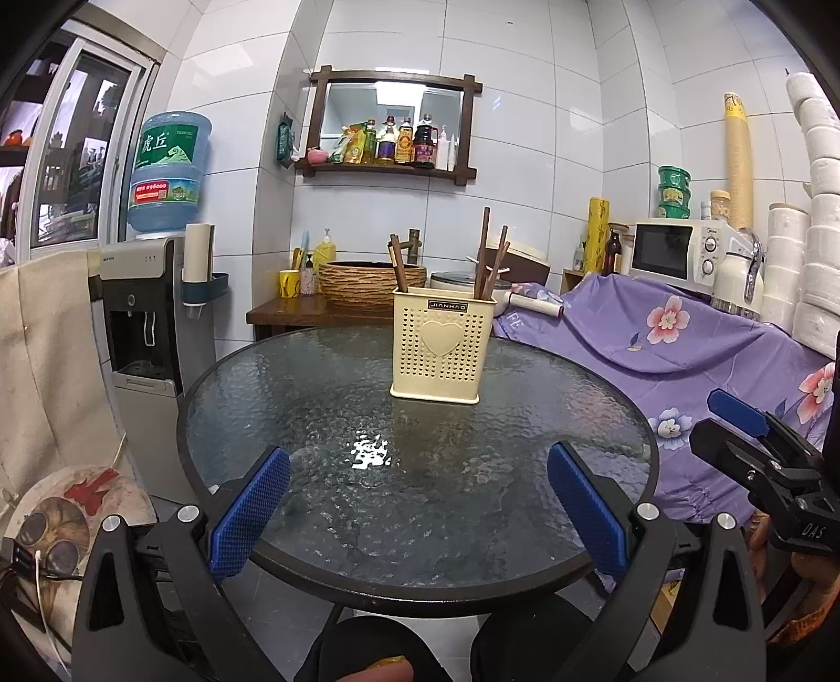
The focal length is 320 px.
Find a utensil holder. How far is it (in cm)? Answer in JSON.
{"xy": [441, 330], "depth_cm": 43.6}
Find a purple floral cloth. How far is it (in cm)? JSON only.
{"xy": [660, 344], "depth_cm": 74.1}
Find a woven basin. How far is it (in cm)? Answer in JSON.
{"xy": [348, 283], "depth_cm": 96.3}
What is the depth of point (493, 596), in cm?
17.5
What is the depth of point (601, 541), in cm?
6.6
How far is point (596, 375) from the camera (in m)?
0.632
